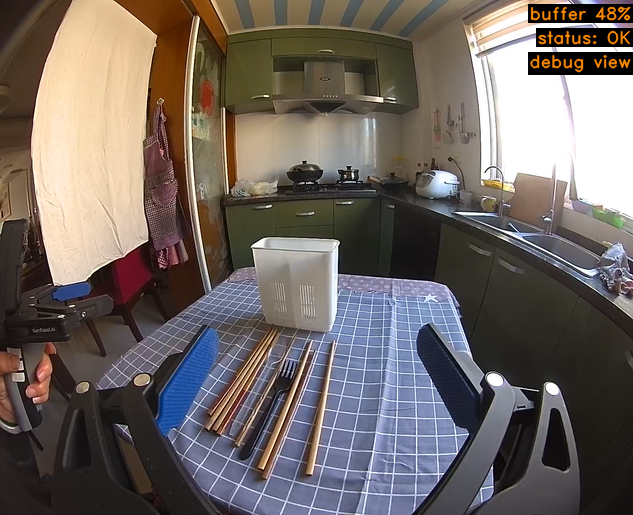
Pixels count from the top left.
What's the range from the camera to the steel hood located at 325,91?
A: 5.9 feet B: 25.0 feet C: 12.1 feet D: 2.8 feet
A

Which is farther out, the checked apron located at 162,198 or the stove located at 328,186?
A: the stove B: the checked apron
A

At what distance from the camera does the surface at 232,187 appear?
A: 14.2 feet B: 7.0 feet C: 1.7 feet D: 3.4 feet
B

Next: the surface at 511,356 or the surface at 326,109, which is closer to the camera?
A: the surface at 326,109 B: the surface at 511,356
B

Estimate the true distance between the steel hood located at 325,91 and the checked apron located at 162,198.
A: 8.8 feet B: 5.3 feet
B

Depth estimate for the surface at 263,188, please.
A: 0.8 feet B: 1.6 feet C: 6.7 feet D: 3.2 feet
C

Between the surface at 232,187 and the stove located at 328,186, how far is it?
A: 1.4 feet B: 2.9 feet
B

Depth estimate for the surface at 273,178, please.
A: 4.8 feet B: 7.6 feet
B

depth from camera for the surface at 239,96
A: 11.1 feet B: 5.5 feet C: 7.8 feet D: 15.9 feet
B

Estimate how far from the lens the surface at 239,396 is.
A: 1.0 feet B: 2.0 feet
A

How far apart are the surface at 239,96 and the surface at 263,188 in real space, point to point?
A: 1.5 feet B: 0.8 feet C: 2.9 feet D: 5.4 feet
C

